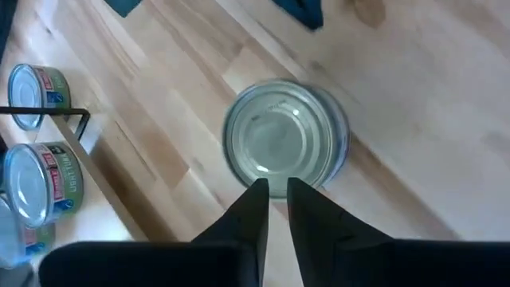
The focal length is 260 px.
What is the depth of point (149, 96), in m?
0.267
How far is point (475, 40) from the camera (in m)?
0.144
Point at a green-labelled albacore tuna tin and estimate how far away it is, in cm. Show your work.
Location: (43, 178)
Edge pixels: (31, 144), (56, 219)
Size in pixels = sqrt((56 - 31)^2 + (219 - 144)^2) = 79 px
Actual size: about 7.6 cm
Distance = focal length * actual size / size in pixels = 260 * 7.6 / 79 = 25.0 cm
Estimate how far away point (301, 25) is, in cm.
18.8
